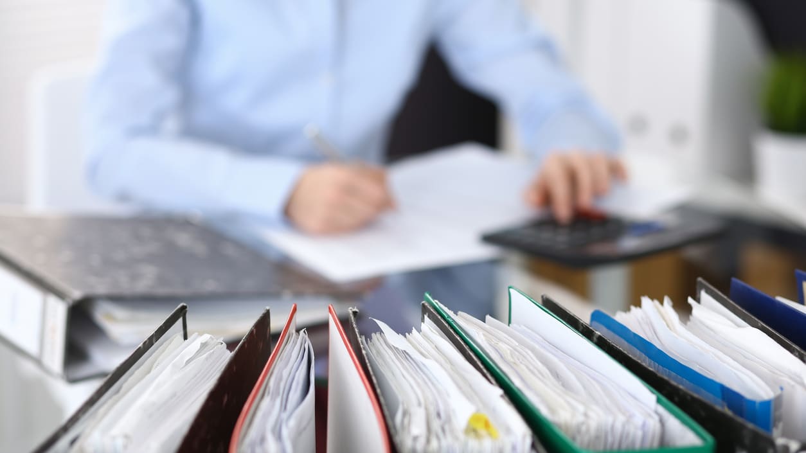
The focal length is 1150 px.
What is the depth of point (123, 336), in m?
1.07
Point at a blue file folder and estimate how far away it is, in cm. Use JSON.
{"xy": [688, 374], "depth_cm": 71.9}
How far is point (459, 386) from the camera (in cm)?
72.1
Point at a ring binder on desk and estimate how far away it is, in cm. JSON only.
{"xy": [230, 392], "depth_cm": 71.8}
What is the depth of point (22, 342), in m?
1.07
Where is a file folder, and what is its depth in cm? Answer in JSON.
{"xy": [677, 393], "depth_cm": 69.9}
